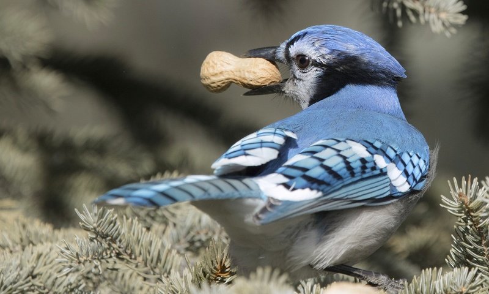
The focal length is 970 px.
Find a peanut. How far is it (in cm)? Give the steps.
Position in the image: (236, 71)
Endpoints: (200, 70), (279, 73)
Apparent size = √((279 − 200)² + (73 − 70)²) = 79 px
Real size ≈ 3.7 cm
Depth = focal length × real size ÷ apparent size = 970 × 3.7 ÷ 79 = 45.4 cm
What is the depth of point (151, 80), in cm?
55.2
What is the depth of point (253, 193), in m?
0.347
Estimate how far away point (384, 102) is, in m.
0.447
